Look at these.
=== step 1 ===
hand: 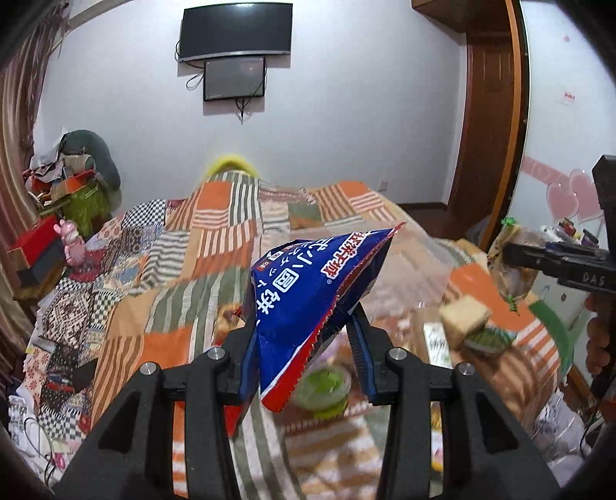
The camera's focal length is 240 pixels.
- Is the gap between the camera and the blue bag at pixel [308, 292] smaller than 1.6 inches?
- No
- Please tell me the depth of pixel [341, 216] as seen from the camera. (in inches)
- 29.7 inches
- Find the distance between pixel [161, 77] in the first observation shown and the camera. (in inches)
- 39.7 inches
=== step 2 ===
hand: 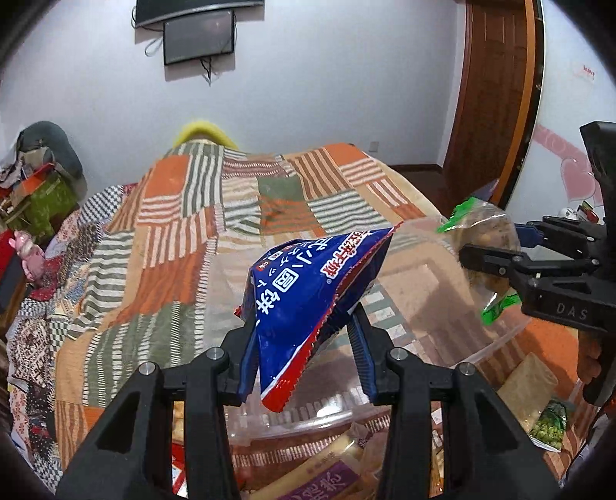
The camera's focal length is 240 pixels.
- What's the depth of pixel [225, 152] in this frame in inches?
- 27.1 inches
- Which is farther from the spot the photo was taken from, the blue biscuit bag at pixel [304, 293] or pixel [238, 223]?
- Pixel [238, 223]
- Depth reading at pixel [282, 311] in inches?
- 3.7 inches
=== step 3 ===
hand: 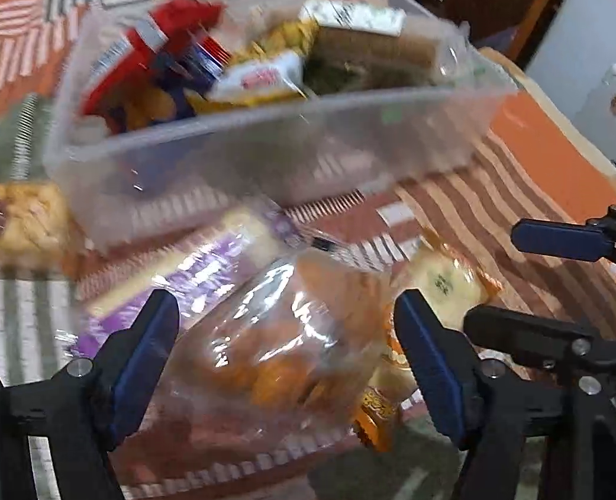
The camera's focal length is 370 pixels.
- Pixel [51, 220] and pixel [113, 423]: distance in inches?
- 5.6 inches
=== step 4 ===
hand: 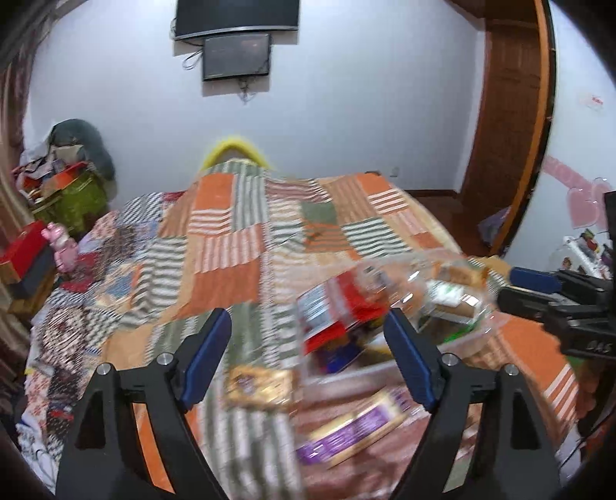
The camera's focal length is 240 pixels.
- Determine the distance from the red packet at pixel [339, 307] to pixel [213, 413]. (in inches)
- 7.5 inches
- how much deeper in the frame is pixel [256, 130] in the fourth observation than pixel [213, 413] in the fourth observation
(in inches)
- 44.6 inches
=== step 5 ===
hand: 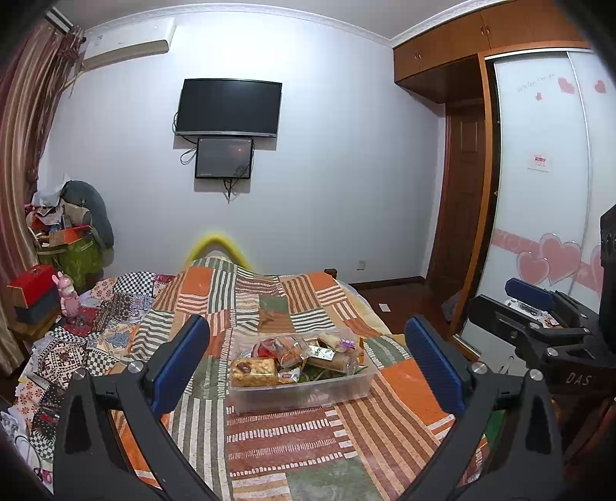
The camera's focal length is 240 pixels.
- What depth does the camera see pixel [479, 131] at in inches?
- 60.4 inches
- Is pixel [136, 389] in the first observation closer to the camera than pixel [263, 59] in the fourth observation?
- Yes
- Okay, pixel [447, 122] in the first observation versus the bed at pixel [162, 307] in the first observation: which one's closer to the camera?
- The bed at pixel [162, 307] in the first observation
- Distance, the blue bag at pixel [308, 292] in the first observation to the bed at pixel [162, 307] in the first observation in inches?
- 14.4 inches
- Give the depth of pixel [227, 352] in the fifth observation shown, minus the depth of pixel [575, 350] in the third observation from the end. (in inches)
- 16.6 inches
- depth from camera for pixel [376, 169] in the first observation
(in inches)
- 72.8 inches
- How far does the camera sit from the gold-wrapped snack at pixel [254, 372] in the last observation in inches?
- 13.1 inches
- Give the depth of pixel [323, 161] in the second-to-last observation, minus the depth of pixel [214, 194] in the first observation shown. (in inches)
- 32.5 inches
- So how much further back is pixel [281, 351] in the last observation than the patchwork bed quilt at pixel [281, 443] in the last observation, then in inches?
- 3.9 inches
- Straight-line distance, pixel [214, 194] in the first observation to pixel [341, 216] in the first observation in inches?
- 17.7 inches
